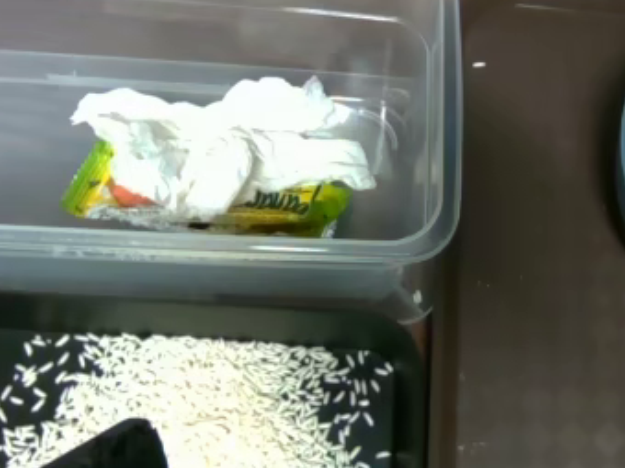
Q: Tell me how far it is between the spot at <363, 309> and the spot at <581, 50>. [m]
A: 0.212m
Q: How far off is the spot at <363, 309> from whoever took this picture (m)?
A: 0.279m
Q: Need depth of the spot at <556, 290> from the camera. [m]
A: 0.290m
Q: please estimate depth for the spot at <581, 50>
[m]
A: 0.341m
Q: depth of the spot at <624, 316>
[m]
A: 0.283m
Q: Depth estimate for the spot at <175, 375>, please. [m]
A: 0.290m
